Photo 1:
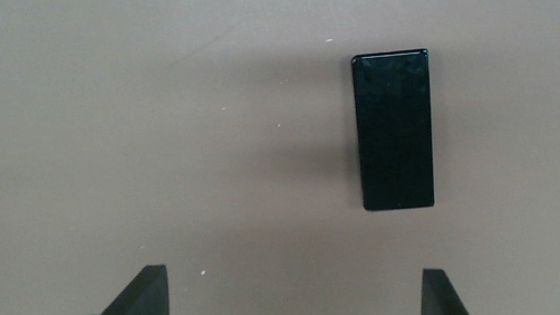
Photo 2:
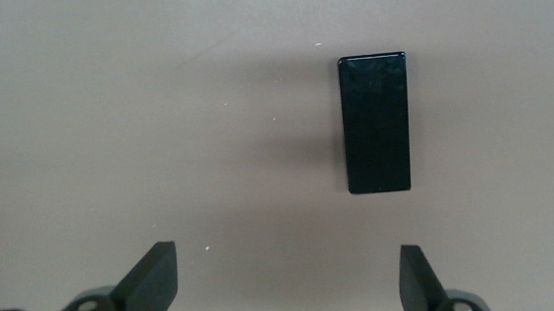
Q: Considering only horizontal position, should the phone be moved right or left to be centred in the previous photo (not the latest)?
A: Left.
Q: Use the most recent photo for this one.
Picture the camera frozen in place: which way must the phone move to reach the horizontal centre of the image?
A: Left.
